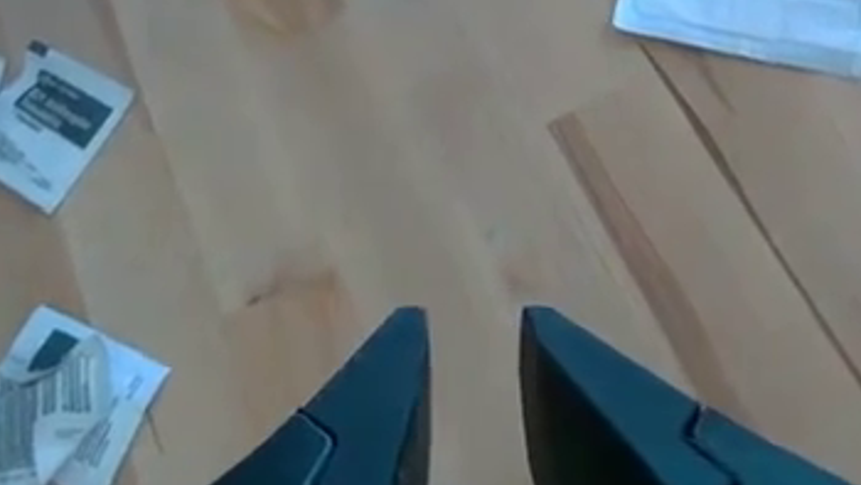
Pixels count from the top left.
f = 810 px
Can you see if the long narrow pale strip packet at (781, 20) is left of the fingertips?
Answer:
No.
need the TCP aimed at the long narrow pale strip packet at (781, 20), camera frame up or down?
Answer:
Up.
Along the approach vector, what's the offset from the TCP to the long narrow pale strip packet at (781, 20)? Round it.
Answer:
Roughly 19 cm.
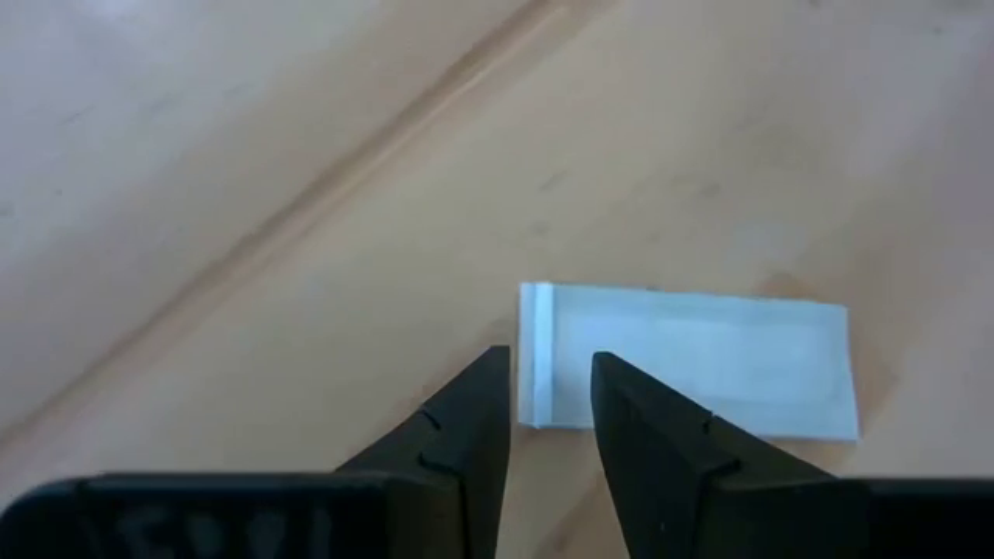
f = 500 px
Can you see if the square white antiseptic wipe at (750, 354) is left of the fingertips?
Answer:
No.
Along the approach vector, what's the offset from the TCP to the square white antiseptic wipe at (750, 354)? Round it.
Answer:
Roughly 2 cm.
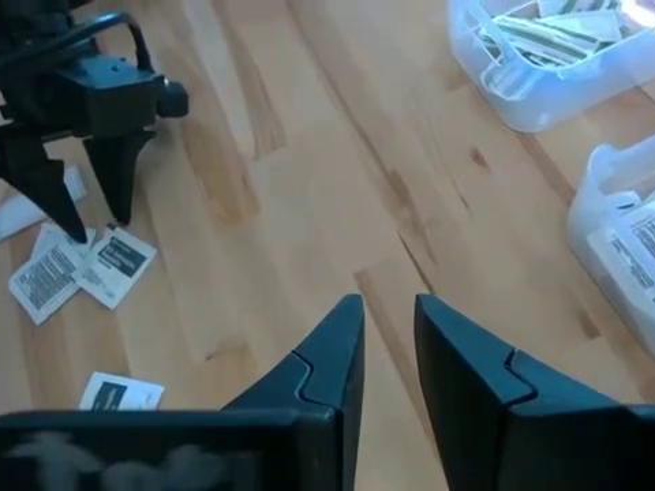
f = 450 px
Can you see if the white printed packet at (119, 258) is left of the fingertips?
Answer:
Yes.
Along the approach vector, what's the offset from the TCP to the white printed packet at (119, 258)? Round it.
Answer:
Roughly 23 cm.
